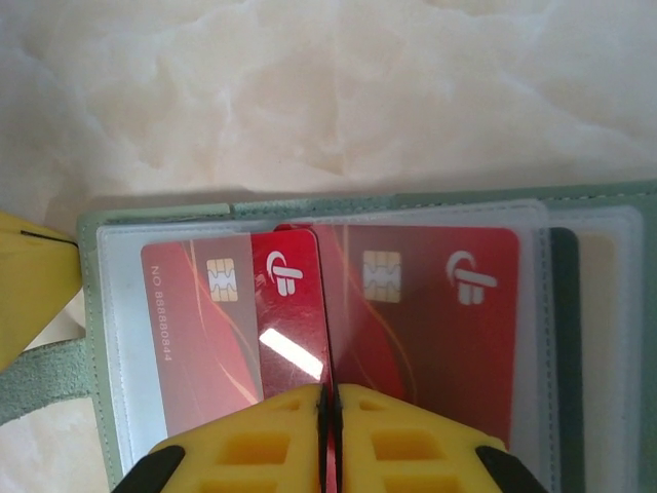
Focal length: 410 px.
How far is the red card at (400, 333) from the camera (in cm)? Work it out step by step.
Physical size ≈ 3.9 cm
Edge pixels: (329, 332), (514, 336)
Size in pixels = √((514 - 329)² + (336 - 332)²) = 185 px
Depth = focal length × physical size / size in pixels = 410 × 3.9 / 185 = 8.6 cm
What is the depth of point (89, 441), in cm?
14.4
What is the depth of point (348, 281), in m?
0.090
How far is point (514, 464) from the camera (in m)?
0.058
